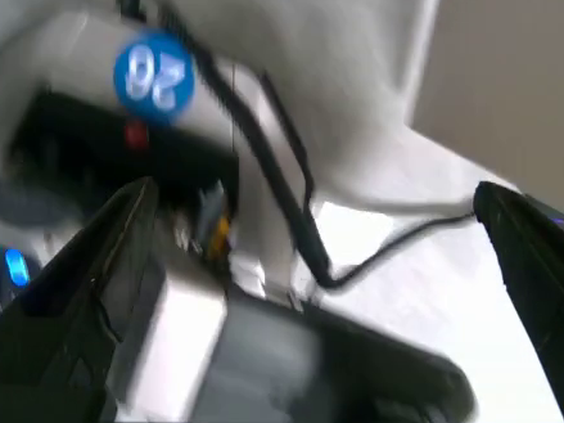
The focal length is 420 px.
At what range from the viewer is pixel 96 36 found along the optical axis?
1.442 ft

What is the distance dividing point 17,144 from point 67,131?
68 mm

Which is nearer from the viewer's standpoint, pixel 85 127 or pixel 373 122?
pixel 85 127

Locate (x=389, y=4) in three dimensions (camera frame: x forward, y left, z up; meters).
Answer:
(0.613, -0.162, 0.311)

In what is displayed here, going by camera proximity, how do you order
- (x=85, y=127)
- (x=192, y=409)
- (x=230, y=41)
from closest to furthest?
(x=192, y=409), (x=85, y=127), (x=230, y=41)

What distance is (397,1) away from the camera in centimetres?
61.1

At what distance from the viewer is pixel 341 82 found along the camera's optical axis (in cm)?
69.2

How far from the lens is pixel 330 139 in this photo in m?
0.74

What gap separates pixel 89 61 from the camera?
45.1 cm

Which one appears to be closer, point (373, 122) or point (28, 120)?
point (28, 120)

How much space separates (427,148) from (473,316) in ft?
1.20

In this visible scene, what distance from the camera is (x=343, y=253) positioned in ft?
2.69

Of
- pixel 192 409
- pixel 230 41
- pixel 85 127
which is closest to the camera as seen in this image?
pixel 192 409

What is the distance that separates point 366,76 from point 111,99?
16.27 inches

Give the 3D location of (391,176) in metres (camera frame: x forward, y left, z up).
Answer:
(0.756, -0.198, 0.064)

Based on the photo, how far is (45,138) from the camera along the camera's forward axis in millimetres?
496

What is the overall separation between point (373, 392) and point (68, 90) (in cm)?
44.1

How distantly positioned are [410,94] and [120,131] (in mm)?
457

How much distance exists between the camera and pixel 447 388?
340 mm

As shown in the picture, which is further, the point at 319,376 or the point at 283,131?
the point at 283,131

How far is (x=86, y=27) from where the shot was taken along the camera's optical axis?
437 millimetres

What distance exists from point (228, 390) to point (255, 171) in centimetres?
24.8

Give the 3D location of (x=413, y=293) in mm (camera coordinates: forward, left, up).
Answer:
(831, -261, -164)
